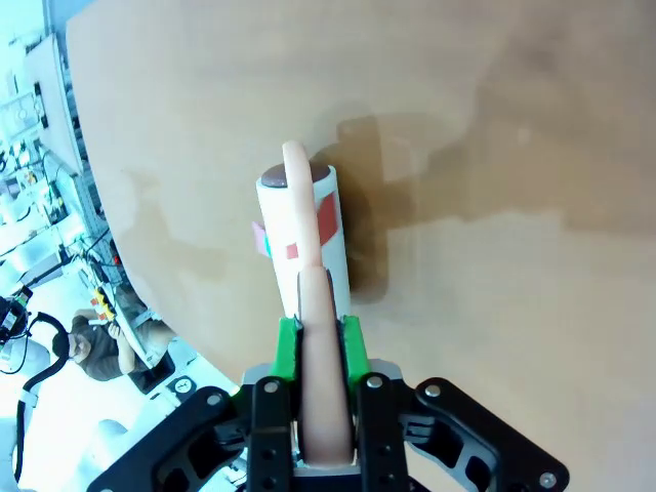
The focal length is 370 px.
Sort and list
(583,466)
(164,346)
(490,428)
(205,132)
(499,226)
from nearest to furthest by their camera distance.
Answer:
(490,428)
(499,226)
(583,466)
(205,132)
(164,346)

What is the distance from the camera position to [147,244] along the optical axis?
0.54 m

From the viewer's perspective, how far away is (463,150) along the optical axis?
16.8 centimetres

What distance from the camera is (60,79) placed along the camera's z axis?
1014 mm

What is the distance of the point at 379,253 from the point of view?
0.780ft

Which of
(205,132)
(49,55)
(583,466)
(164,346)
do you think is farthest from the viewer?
(164,346)

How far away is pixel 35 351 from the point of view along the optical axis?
623 mm

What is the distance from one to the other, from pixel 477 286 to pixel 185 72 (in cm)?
28.7

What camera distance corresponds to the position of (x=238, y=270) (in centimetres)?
37.5

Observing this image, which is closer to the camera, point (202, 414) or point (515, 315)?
point (202, 414)

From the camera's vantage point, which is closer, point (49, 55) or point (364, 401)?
point (364, 401)

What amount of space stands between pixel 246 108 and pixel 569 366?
0.28 m

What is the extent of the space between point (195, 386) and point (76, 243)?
1.12m

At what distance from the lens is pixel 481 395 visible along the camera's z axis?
235 millimetres

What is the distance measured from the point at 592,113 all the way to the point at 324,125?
15.1 centimetres

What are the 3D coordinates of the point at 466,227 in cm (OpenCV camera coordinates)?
(7.3, -1.4, 18.7)

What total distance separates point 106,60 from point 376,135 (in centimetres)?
40.6

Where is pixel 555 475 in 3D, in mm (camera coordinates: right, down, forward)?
(60, 59, 72)

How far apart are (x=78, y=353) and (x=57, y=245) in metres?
1.25

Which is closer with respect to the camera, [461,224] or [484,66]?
[484,66]

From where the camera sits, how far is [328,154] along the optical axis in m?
0.23

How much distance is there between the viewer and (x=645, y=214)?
0.12 m

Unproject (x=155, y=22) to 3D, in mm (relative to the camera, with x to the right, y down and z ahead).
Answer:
(-162, -216, 273)
